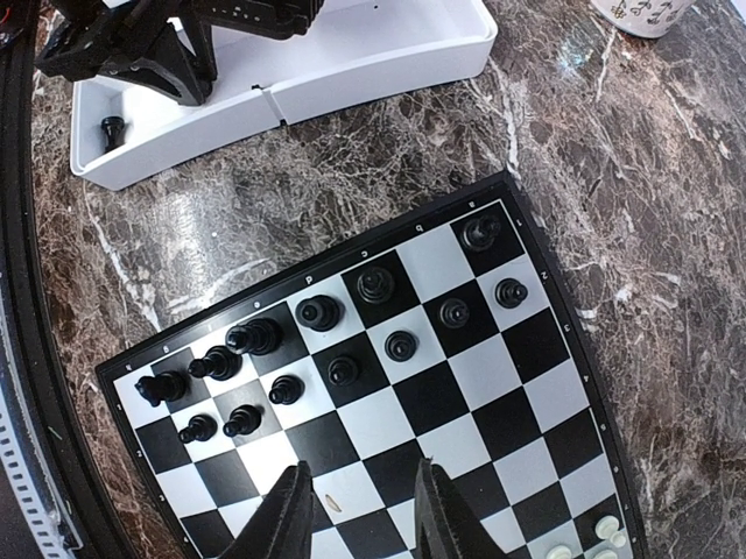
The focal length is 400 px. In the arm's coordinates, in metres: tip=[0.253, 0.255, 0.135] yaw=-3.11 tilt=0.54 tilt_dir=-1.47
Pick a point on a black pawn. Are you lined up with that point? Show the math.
Black pawn: at (201, 430)
Where the gripper would land: (373, 401)
Error right in the picture: about -0.094 m
Error up in the picture: about -0.020 m
Picture right, in the arm's axes = (cos(yaw), sin(yaw)) = (cos(-3.11), sin(-3.11)) = (-1.000, -0.032)
Picture up, in the arm's axes = (-sin(yaw), cos(yaw)) = (0.032, -1.000)
Move = error right * picture right + error up * picture up = -0.094 * (-1.000, -0.032) + (-0.020) * (0.032, -1.000) = (0.093, 0.023) m
Target = tip + move = (0.253, 0.255) + (0.093, 0.023) = (0.346, 0.278) m
Distance to move = sqrt(0.093^2 + 0.023^2) = 0.096 m
Lined up (within 0.02 m)? 0.096 >= 0.02, so no
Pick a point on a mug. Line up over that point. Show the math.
Mug: at (644, 18)
Where the gripper would land: (373, 401)
Error right in the picture: about 0.202 m
Error up in the picture: about 0.253 m
Picture right, in the arm's axes = (cos(yaw), sin(yaw)) = (cos(-3.11), sin(-3.11)) = (-1.000, -0.032)
Picture up, in the arm's axes = (-sin(yaw), cos(yaw)) = (0.032, -1.000)
Move = error right * picture right + error up * picture up = 0.202 * (-1.000, -0.032) + 0.253 * (0.032, -1.000) = (-0.194, -0.259) m
Target = tip + move = (0.253, 0.255) + (-0.194, -0.259) = (0.059, -0.004) m
Distance to move = sqrt((-0.194)^2 + (-0.259)^2) = 0.324 m
Already lined up (within 0.02 m)? 0.324 >= 0.02, so no
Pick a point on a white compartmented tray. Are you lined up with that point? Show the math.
White compartmented tray: at (400, 34)
Where the gripper would land: (373, 401)
Error right in the picture: about 0.019 m
Error up in the picture: about 0.229 m
Picture right, in the arm's axes = (cos(yaw), sin(yaw)) = (cos(-3.11), sin(-3.11)) = (-1.000, -0.032)
Picture up, in the arm's axes = (-sin(yaw), cos(yaw)) = (0.032, -1.000)
Move = error right * picture right + error up * picture up = 0.019 * (-1.000, -0.032) + 0.229 * (0.032, -1.000) = (-0.012, -0.230) m
Target = tip + move = (0.253, 0.255) + (-0.012, -0.230) = (0.241, 0.025) m
Distance to move = sqrt((-0.012)^2 + (-0.230)^2) = 0.230 m
Lined up (within 0.02 m)? 0.230 >= 0.02, so no
